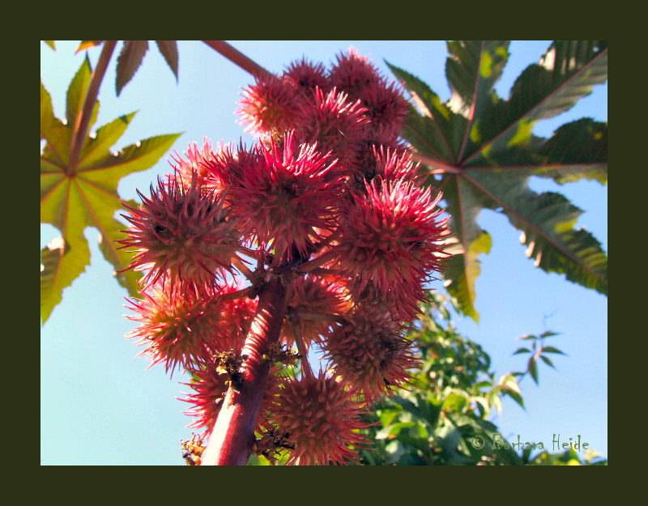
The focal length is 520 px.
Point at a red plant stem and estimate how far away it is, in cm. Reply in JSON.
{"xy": [251, 384], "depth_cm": 15.4}
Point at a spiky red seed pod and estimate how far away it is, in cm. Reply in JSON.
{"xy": [286, 196], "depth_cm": 15.3}
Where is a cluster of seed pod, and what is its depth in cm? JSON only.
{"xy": [301, 240], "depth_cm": 15.8}
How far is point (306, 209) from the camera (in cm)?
15.4
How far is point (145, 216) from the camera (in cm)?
14.6
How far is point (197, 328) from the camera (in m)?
0.172
